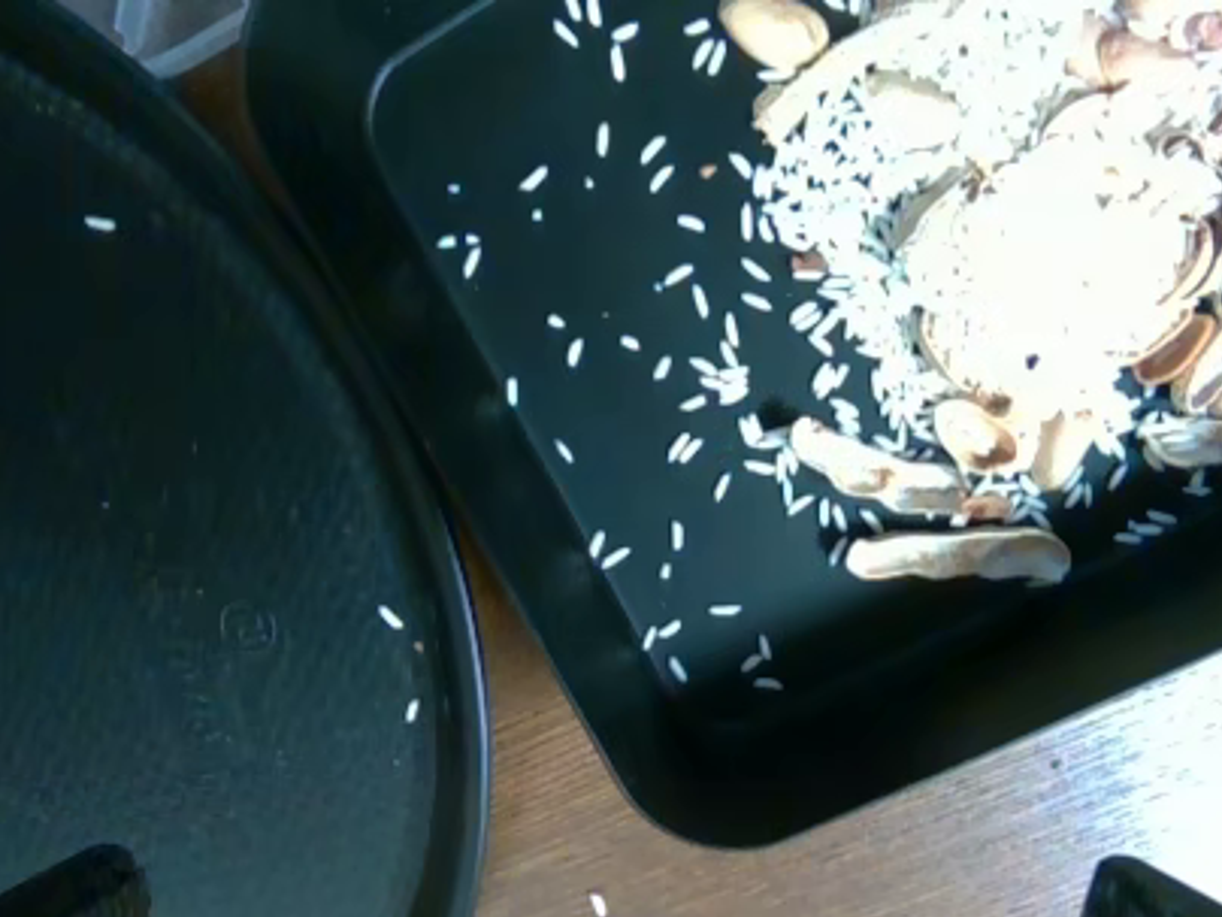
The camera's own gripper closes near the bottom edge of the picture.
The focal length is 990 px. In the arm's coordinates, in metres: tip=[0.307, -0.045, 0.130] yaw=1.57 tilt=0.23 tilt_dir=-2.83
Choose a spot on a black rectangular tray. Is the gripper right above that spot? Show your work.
Black rectangular tray: pixel (418, 101)
Where the gripper would land: (654, 574)
Offset right in the picture ≈ -0.051 m
Offset up in the picture ≈ 0.102 m
Picture right, in the arm's axes = (cos(yaw), sin(yaw)) = (cos(1.57), sin(1.57)) = (0.001, 1.000)
Picture up, in the arm's axes = (-sin(yaw), cos(yaw)) = (-1.000, 0.001)
Move = offset right * picture right + offset up * picture up = -0.051 * (0.001, 1.000) + 0.102 * (-1.000, 0.001) = (-0.102, -0.051) m
Goal = tip + move = (0.307, -0.045) + (-0.102, -0.051) = (0.205, -0.096) m
Distance to move = sqrt((-0.102)^2 + (-0.051)^2) = 0.114 m
Lined up (within 0.02 m)? 0.114 >= 0.02, so no
